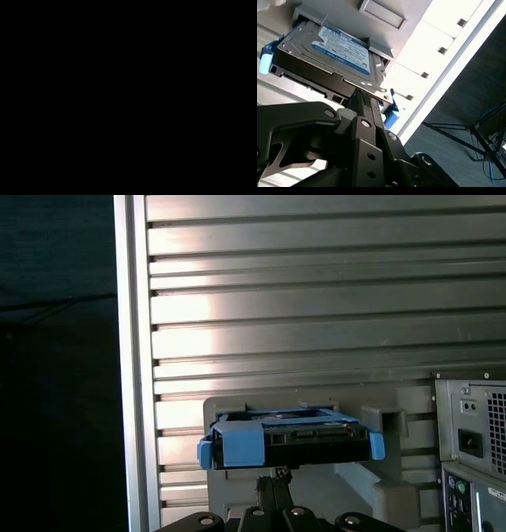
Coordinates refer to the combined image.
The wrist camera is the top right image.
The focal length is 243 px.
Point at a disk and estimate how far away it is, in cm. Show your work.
Position in the image: (335, 51)
Edges: (281, 41), (383, 80)
Size in the image = sqrt((383 - 281)^2 + (80 - 41)^2) = 109 px
Actual size ≈ 9.6 cm
Depth = focal length * actual size / size in the image = 243 * 9.6 / 109 = 21.4 cm
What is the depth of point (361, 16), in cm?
29.9
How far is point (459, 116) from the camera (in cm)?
127.5
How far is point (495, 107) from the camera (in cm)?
124.2
